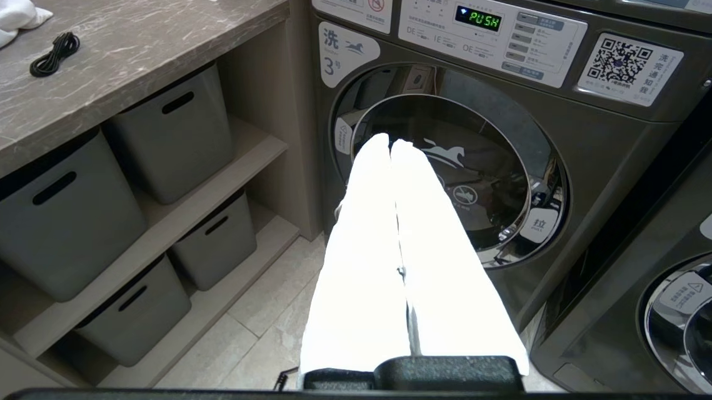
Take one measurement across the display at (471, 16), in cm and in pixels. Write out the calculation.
Real size ≈ 6.8 cm
Opposite edges: (456, 12), (499, 24)
Apparent size = √((499 - 456)² + (24 - 12)²) = 45 px
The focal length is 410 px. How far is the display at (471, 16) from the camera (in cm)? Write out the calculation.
Distance from the camera = focal length × real size / apparent size = 410 × 6.8 / 45 = 62.0 cm
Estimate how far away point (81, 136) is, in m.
0.71
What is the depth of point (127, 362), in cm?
109.2
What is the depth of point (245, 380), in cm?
114.7
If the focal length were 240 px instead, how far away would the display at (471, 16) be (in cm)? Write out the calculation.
Distance from the camera = focal length × real size / apparent size = 240 × 6.8 / 45 = 36.3 cm
